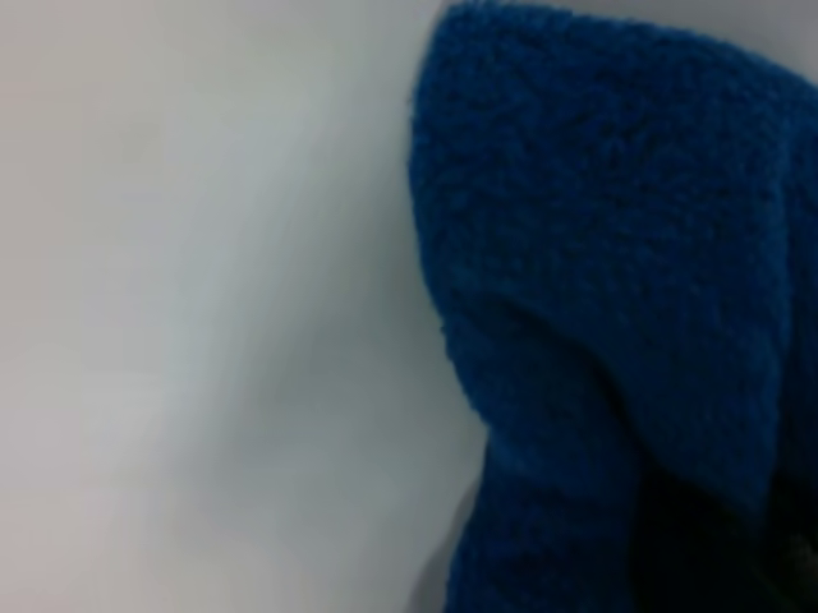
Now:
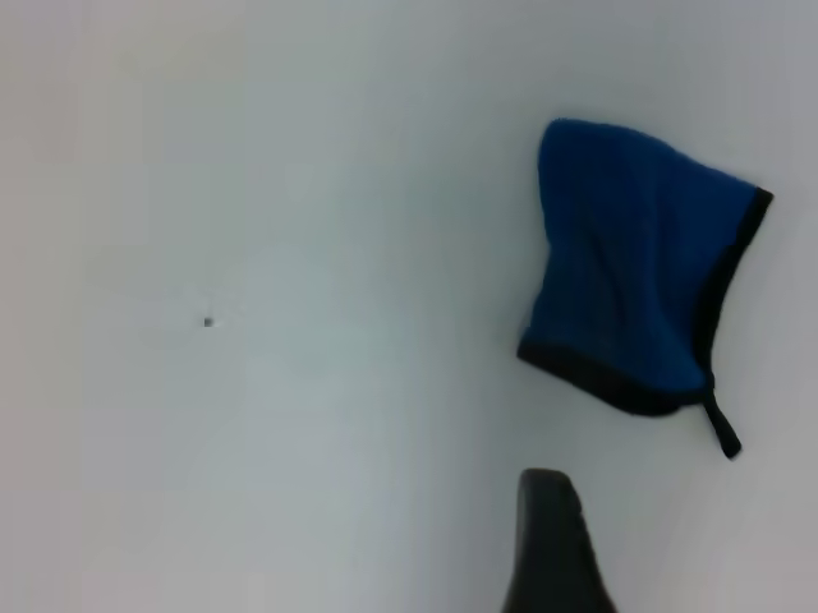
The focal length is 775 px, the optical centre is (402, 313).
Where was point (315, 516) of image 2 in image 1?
out of view
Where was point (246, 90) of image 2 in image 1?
out of view
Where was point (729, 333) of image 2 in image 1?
out of view
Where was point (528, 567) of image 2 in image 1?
on the gripper
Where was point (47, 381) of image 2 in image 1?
out of view
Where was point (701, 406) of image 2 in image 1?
out of view
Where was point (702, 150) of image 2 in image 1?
out of view
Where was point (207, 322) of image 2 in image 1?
out of view
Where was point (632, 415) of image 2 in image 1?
out of view
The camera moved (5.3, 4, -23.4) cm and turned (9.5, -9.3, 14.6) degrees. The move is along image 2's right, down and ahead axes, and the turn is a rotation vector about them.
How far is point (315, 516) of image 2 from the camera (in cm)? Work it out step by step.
Match in image 1: out of view, so can't triangulate
Estimated depth ≈ 38.3 cm
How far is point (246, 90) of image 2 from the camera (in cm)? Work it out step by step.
Match in image 1: out of view, so can't triangulate
Estimated depth ≈ 34.1 cm
